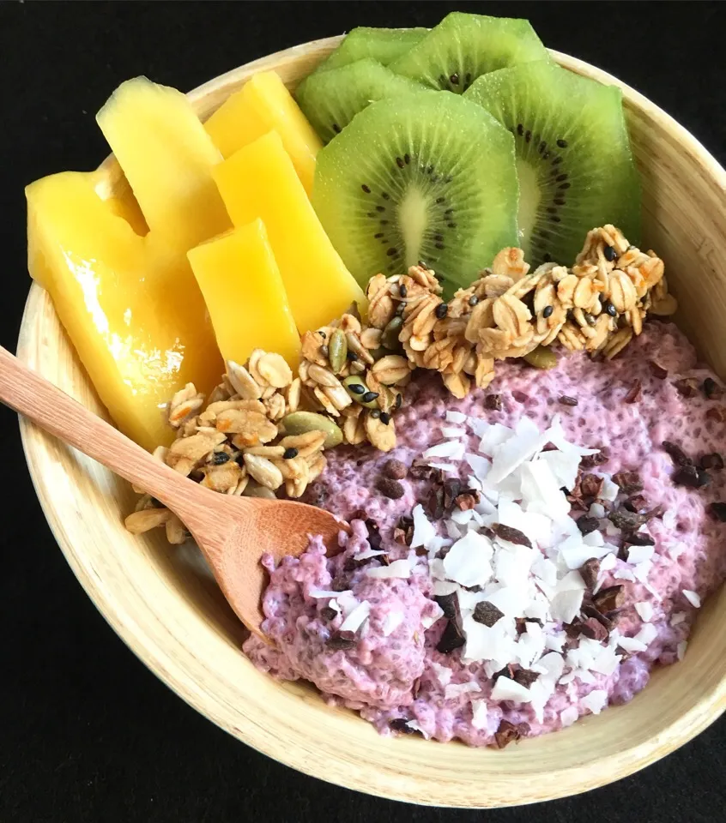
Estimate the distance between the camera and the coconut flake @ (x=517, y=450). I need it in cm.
~26.4 cm
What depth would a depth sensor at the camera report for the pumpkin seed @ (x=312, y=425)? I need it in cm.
~26.8 cm
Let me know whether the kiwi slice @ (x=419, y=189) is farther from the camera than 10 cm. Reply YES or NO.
YES
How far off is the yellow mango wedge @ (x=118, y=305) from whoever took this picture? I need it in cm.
~27.1 cm
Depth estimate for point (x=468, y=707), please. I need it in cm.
~26.0 cm
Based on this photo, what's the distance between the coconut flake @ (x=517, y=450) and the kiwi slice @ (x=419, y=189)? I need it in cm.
~6.6 cm
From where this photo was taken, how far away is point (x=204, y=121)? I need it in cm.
~28.8 cm
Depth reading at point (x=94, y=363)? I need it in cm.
~26.9 cm
